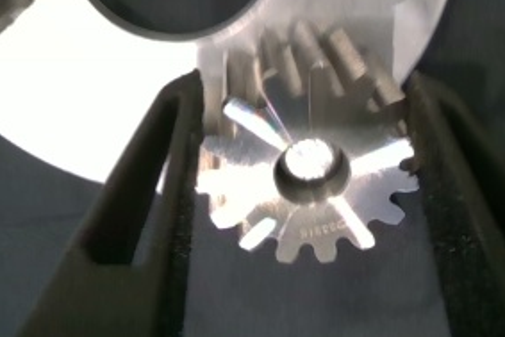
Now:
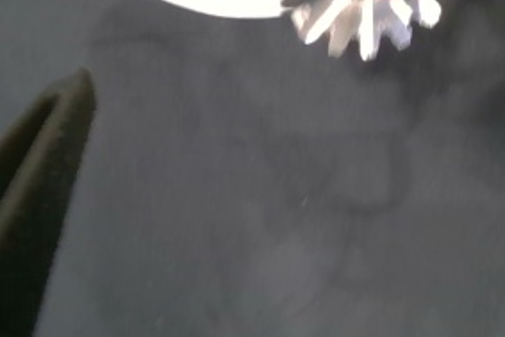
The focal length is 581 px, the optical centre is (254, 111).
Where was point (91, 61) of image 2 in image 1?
[21, 242]
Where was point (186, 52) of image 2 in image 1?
hidden
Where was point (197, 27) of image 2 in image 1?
hidden
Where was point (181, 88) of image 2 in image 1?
hidden
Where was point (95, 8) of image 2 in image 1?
[19, 187]
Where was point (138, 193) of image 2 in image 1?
out of view
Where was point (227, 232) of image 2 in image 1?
out of view
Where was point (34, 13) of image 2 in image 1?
out of view
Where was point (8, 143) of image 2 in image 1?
on the gripper
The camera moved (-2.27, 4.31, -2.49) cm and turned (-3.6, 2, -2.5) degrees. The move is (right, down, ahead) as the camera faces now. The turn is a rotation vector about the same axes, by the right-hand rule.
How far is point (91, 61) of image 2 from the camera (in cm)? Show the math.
In image 1: (21, 242)
Lens distortion: small
Corrected for the turn = (21, 242) rotated by (3.6, -2, 2.5) degrees = (-5, 195)
Disparity in y = 195 - 61 = 134 px
Pixels from centre = 195 - 111 = 84 px
Depth = (focal length * move down - pixels from centre * move ahead) / disparity = (581 * 4.31 - 84 * (-2.49)) / 134 = (2504.11 - (-209.16)) / 134 = 2713.27 / 134 = 20.2 cm
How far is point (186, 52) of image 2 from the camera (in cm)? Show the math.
In image 1: hidden, so can't triangulate
Depth by eye ~ 20.3 cm
